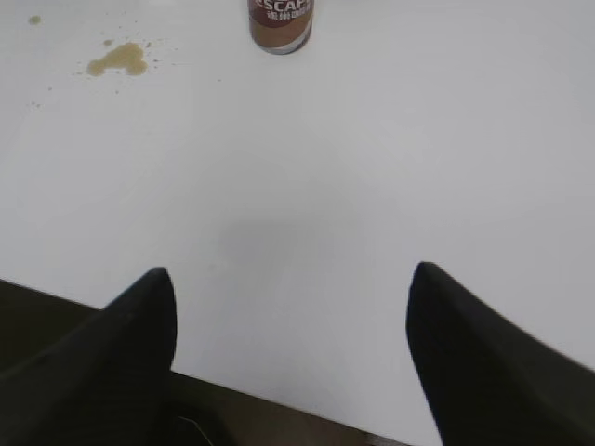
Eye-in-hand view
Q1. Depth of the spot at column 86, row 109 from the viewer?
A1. 38.5 cm

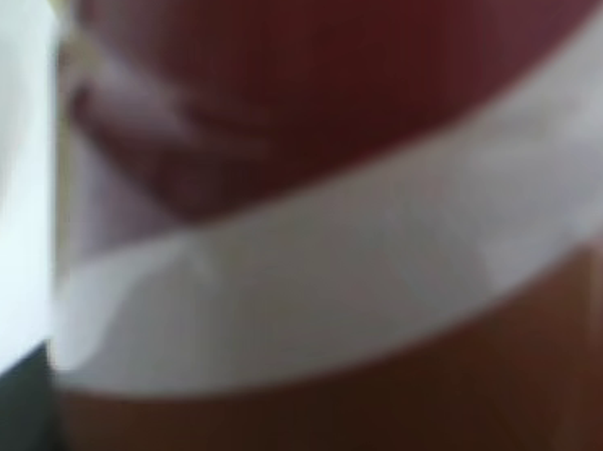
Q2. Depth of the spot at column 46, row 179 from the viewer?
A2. 20.5 cm

